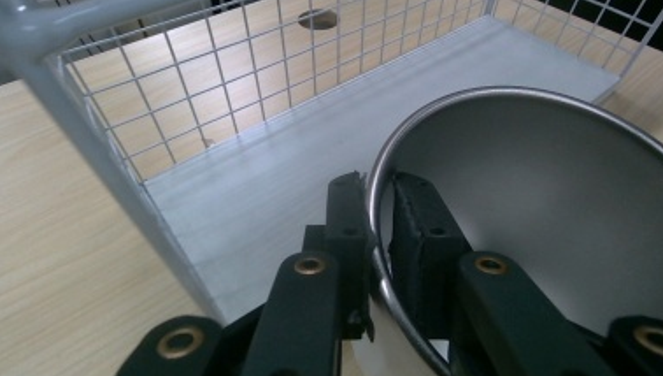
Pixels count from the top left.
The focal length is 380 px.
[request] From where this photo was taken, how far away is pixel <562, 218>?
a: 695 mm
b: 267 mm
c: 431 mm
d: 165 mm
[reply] d: 165 mm
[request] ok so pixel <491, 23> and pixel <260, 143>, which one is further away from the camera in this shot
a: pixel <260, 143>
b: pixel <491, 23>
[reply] b: pixel <491, 23>
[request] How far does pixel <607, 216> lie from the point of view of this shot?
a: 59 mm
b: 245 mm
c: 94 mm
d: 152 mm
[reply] d: 152 mm
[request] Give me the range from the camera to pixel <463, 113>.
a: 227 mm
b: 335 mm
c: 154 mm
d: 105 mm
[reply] c: 154 mm
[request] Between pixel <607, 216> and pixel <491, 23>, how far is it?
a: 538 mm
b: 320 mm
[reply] b: 320 mm
